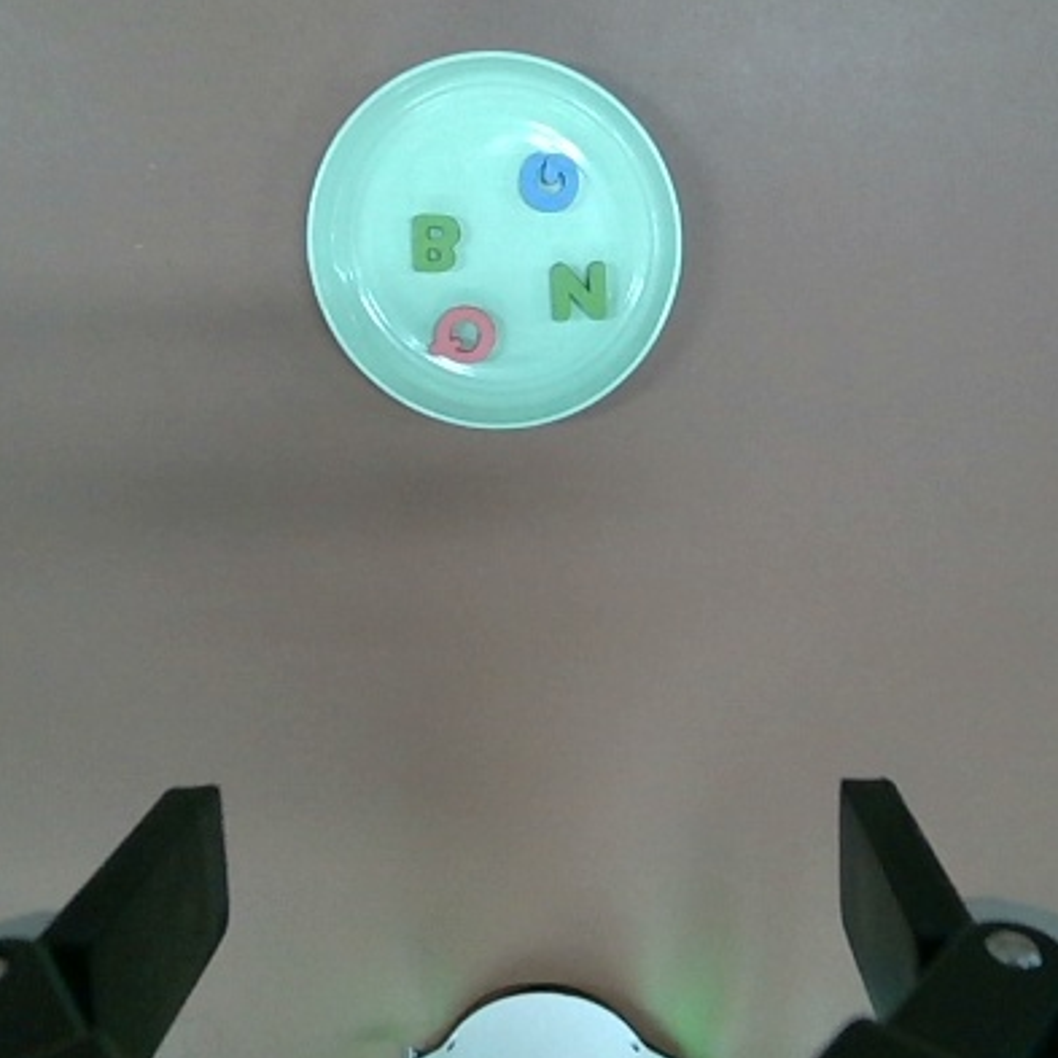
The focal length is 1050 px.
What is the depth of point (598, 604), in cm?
63.0
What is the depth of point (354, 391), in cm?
59.7
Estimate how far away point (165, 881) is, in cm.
12.8
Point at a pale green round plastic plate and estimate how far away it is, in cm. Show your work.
Location: (491, 203)
Opposite edges: (308, 240), (679, 240)
Size in the image = 679 - 308 = 371 px
Actual size ≈ 19.7 cm
Depth = focal length × actual size / size in the image = 1050 × 19.7 / 371 = 55.8 cm
